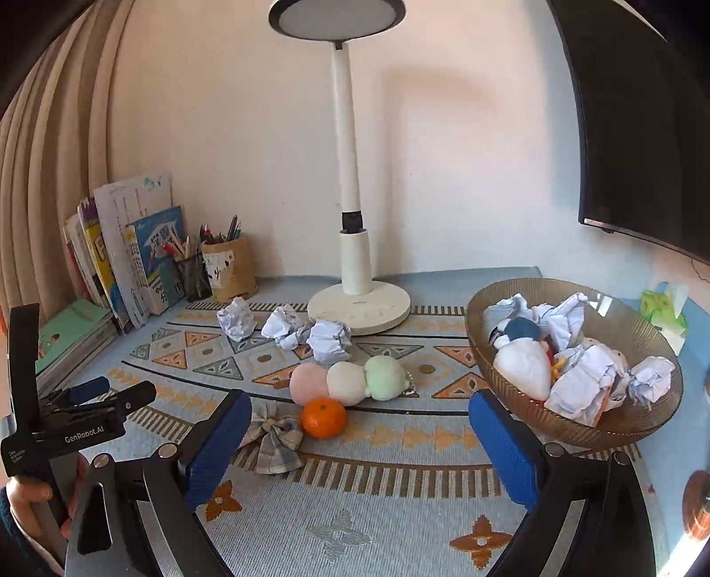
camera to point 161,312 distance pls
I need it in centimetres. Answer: 48.1 cm or so.
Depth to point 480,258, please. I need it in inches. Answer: 17.7 in from the camera.
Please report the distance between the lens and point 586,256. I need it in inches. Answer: That's 15.3 in.
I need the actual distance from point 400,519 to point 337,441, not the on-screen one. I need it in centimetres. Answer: Roughly 9.0 cm.
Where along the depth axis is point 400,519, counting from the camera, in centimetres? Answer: Depth: 15.3 cm.
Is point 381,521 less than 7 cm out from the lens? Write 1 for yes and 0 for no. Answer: 0
